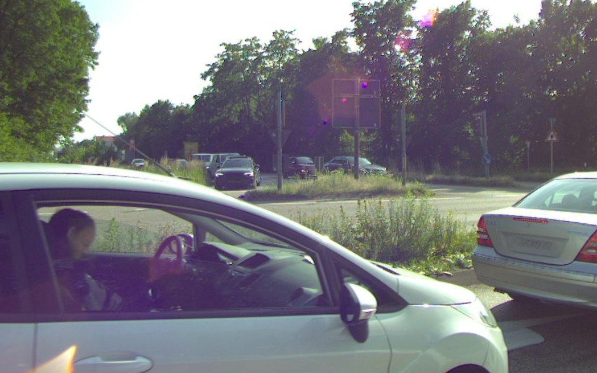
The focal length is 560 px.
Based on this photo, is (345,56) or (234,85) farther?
(234,85)

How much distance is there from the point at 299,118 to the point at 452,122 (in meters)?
22.0

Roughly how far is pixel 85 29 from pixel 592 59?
2066 inches

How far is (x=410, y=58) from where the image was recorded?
48257 millimetres

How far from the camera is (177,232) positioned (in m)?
3.38

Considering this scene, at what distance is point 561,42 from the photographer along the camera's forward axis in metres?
44.6

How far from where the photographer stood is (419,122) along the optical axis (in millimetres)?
50451

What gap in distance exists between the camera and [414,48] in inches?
1966

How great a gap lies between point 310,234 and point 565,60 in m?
50.0

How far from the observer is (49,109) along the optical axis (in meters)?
49.5

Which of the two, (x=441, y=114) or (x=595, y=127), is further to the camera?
(x=441, y=114)

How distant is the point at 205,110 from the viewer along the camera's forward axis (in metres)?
70.5

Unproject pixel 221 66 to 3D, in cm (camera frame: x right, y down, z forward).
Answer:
(-1005, -1485, 7128)

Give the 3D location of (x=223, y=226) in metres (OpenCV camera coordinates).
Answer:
(-0.47, 0.24, 3.46)

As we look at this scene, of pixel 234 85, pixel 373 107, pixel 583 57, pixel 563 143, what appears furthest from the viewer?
pixel 234 85

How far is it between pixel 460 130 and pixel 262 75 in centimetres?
2578

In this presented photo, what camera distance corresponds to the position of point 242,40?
66.6 metres

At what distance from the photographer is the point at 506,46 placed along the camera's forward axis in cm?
4378

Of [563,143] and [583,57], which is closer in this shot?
[583,57]

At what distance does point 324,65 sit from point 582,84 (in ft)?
74.8

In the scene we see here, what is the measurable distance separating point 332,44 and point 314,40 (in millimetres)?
4073

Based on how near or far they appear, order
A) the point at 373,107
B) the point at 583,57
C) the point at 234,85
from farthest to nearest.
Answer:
the point at 234,85
the point at 583,57
the point at 373,107

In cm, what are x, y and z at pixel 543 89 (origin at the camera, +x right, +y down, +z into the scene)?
(2055, -785, 4743)
